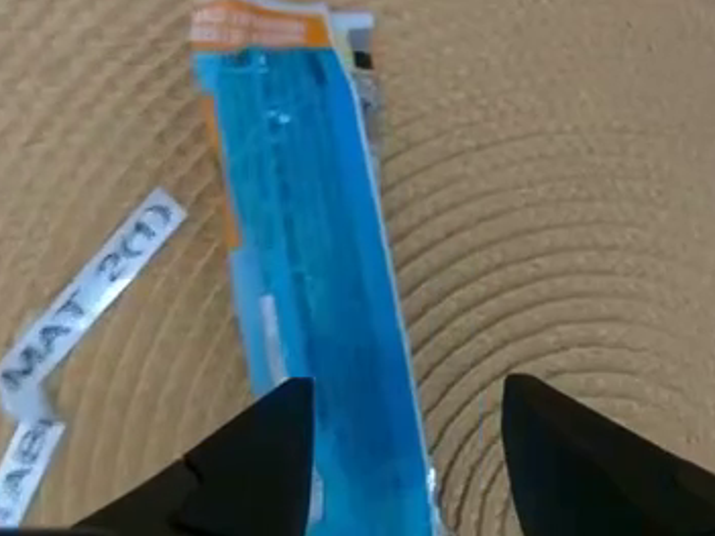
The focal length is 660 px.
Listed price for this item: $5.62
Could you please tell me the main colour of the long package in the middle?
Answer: Bright blue
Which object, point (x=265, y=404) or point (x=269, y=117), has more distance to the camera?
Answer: point (x=269, y=117)
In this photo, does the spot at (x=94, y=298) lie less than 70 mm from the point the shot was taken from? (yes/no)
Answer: No.
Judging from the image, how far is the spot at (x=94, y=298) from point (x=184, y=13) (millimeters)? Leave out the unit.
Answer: 66
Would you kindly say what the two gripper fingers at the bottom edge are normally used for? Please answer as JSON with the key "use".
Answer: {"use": "grasping and holding objects"}
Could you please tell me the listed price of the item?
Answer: $5.62
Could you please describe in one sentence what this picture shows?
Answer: A long blue package with an orange end lies on a brown, ridged surface beside a printed white strip, with two black gripper fingers at the bottom edge.
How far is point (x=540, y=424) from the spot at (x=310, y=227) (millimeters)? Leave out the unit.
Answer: 60
